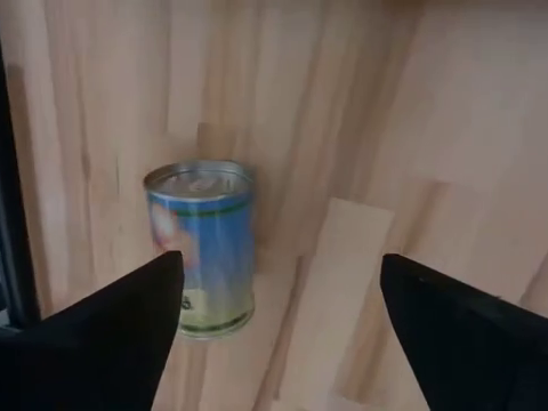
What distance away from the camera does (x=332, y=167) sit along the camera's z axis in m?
0.232

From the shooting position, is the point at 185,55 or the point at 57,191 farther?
the point at 57,191

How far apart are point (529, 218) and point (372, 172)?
0.307ft

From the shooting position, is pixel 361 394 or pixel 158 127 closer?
pixel 158 127

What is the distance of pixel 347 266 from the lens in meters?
0.258

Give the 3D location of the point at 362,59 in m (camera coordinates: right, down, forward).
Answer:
(0.048, -0.080, 0.205)

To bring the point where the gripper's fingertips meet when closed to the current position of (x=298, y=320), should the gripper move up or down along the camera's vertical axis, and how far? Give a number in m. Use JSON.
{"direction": "down", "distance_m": 0.068}

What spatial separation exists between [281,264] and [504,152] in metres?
0.153

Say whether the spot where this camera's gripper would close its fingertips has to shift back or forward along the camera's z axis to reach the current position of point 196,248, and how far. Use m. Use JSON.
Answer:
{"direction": "forward", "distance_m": 0.079}

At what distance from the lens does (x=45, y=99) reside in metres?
0.251

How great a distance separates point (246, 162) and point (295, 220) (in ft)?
0.168

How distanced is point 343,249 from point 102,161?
7.18 inches

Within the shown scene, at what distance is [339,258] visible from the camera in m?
0.257

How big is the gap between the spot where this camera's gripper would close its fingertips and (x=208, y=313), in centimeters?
10.5

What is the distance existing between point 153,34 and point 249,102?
71 mm

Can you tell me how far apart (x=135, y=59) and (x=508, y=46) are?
0.684ft

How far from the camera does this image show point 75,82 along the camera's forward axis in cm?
24.2

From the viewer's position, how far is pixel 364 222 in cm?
24.2

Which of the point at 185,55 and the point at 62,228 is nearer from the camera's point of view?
the point at 185,55

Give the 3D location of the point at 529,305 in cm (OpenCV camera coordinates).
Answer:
(16.4, 6.4, 24.2)

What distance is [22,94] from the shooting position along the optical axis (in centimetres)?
25.3

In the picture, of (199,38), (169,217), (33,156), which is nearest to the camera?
(169,217)

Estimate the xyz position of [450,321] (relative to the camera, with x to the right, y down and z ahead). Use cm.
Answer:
(3.7, 2.4, 7.8)

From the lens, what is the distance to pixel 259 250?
267mm

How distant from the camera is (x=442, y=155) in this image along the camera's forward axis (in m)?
0.216

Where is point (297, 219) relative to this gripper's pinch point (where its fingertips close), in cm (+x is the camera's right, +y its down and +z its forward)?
(1.0, -1.1, 14.1)

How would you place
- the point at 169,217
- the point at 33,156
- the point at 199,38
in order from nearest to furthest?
1. the point at 169,217
2. the point at 199,38
3. the point at 33,156
